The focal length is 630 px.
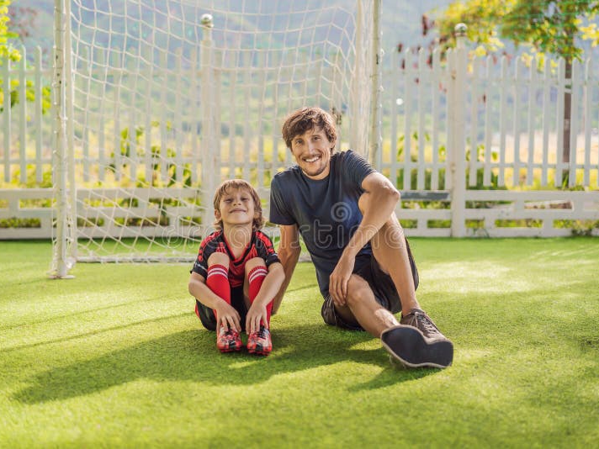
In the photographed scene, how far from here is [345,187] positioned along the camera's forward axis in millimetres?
2353

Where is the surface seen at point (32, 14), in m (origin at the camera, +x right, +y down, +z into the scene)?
(-6.02, -4.73, 13.97)

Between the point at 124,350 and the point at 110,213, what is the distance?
3833 millimetres

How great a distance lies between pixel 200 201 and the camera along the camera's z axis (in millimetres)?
6027

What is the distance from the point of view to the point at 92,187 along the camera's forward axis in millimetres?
6277

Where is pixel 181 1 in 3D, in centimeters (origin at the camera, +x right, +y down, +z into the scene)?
(-81, -153, 428)

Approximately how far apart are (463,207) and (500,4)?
448cm

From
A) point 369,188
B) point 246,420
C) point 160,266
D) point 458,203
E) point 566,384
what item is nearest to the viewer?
point 246,420

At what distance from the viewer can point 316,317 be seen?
267 cm

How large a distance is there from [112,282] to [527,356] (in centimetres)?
234

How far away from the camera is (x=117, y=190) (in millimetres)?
5045

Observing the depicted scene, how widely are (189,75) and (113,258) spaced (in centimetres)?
214

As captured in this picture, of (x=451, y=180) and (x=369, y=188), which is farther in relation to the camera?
(x=451, y=180)

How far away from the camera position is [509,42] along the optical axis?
9.86m

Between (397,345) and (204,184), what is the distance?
3.53 m

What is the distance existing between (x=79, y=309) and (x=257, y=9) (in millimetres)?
2989

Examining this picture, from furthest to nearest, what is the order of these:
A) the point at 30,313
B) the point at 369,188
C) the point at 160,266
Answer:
the point at 160,266 → the point at 30,313 → the point at 369,188

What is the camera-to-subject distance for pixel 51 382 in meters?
1.77

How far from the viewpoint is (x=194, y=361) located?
1993 millimetres

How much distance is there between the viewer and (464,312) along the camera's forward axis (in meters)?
2.71

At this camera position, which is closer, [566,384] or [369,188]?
[566,384]

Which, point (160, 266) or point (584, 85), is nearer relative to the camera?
point (160, 266)

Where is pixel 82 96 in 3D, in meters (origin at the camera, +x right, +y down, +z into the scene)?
(-1.61, -0.96, 4.63)
